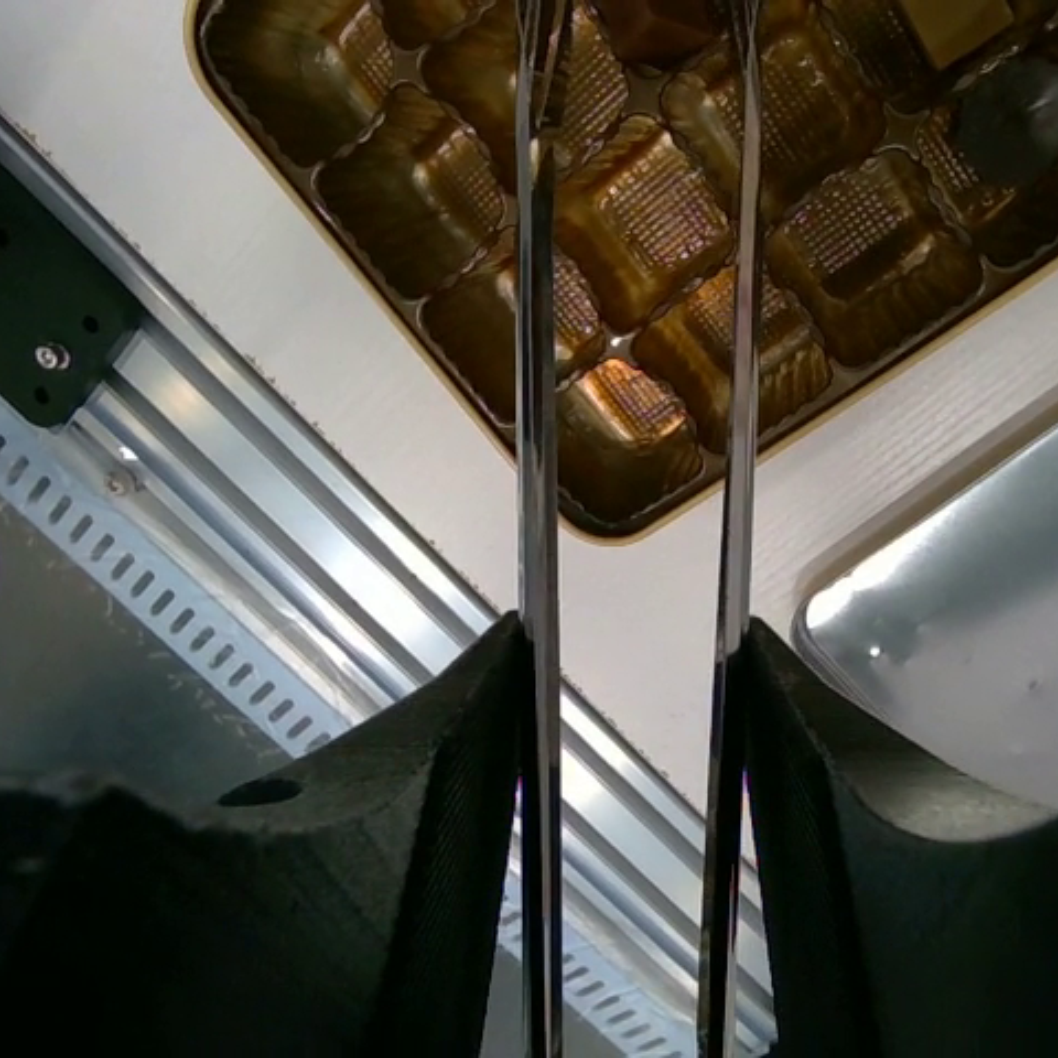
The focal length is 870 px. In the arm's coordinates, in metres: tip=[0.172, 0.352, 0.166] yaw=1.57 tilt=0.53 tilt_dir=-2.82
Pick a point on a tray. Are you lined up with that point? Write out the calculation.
Tray: pixel (942, 230)
Where the gripper would land: (705, 463)
Error right in the picture ≈ 0.060 m
Error up in the picture ≈ 0.061 m
Picture right, in the arm's axes = (cos(yaw), sin(yaw)) = (cos(1.57), sin(1.57)) = (0.001, 1.000)
Picture up, in the arm's axes = (-sin(yaw), cos(yaw)) = (-1.000, 0.001)
Move = error right · picture right + error up · picture up = 0.060 · (0.001, 1.000) + 0.061 · (-1.000, 0.001) = (-0.061, 0.060) m
Target = tip + move = (0.172, 0.352) + (-0.061, 0.060) = (0.111, 0.412) m
Length of the move = √((-0.061)² + 0.060²) = 0.086 m
Lined up (within 0.02 m)? 0.086 ≥ 0.02, so no
